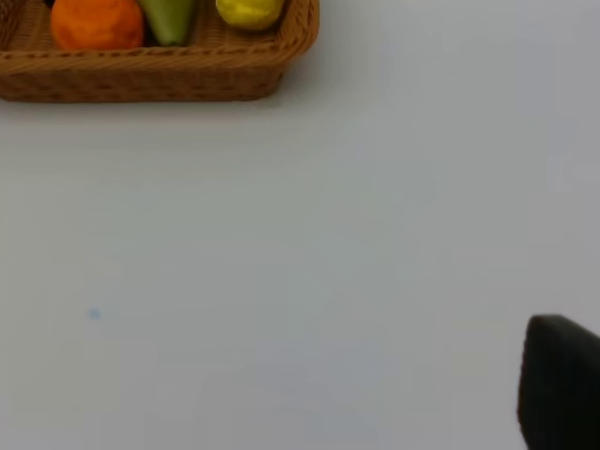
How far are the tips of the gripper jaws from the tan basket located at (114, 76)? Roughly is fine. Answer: Roughly 423 mm.
